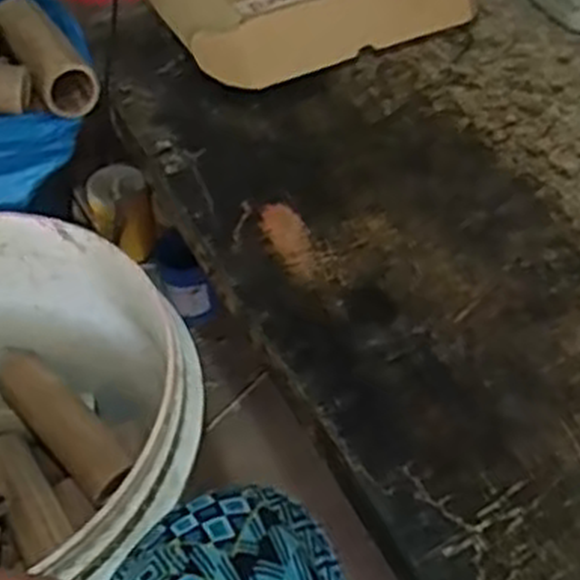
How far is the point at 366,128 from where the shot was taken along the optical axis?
2.808ft

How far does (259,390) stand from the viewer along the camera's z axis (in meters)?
1.30

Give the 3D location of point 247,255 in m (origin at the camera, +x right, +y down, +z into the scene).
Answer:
(-0.036, -0.030, 0.742)

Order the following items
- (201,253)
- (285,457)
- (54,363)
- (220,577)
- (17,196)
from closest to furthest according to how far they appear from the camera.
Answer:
(220,577) < (201,253) < (17,196) < (54,363) < (285,457)

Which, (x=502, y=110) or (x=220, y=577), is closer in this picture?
(x=220, y=577)

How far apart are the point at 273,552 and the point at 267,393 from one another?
2.275 feet

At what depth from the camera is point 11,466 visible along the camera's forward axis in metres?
0.90

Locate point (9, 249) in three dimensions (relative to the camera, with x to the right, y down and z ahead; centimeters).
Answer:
(-27.1, -4.0, 84.8)

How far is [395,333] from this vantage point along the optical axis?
2.270ft

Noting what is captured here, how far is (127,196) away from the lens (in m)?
1.35

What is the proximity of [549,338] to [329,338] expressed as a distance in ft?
0.56

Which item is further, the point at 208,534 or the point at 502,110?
the point at 502,110

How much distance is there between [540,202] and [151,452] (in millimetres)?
405

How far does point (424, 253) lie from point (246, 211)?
0.525 feet

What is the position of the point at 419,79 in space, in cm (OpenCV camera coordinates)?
(13.6, -22.1, 90.6)

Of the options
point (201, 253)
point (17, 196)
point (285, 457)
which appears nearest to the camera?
point (201, 253)

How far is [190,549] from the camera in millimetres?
590

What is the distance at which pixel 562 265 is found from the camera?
2.425 feet

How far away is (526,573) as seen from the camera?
567mm

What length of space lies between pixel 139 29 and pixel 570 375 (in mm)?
591

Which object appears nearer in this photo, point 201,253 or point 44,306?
point 201,253

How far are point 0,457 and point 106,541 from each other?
0.32 metres

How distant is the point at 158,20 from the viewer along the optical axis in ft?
3.14
